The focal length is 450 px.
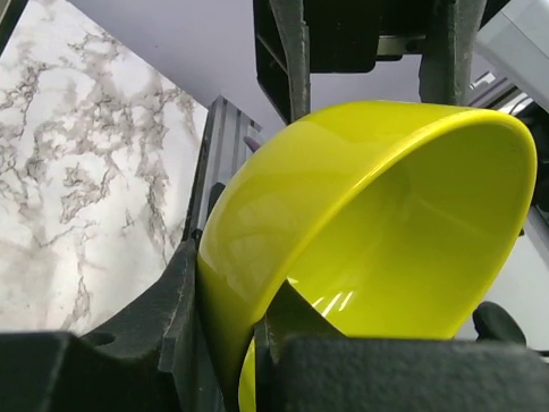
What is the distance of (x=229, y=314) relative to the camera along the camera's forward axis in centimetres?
9.9

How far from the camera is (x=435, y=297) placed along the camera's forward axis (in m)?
0.170

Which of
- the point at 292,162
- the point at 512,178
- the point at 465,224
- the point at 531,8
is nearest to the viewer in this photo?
the point at 292,162

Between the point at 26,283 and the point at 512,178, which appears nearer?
the point at 512,178

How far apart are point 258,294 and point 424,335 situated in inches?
4.01

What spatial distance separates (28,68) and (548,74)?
47.1 cm

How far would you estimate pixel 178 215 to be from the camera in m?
0.482

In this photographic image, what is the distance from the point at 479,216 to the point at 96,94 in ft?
1.494

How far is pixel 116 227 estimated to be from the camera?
406mm

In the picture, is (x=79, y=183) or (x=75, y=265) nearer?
(x=75, y=265)

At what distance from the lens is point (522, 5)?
0.297 metres

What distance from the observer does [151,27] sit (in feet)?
2.018

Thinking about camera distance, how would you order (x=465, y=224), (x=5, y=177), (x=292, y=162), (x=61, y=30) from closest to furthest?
(x=292, y=162), (x=465, y=224), (x=5, y=177), (x=61, y=30)

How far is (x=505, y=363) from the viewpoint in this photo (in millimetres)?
33

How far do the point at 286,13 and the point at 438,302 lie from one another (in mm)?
123

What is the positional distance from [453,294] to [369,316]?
0.105 ft

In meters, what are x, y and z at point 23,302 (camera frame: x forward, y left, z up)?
(0.304, 0.177, -0.068)

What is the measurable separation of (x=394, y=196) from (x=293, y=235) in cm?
9.3

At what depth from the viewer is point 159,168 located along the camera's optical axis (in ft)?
1.650

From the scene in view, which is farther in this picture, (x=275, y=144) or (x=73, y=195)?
(x=73, y=195)

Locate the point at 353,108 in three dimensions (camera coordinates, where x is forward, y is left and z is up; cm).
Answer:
(11.6, -2.0, 2.5)

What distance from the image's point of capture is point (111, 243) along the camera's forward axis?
39.1cm

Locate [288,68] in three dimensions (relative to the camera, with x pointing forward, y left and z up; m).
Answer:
(0.171, -0.005, 0.053)
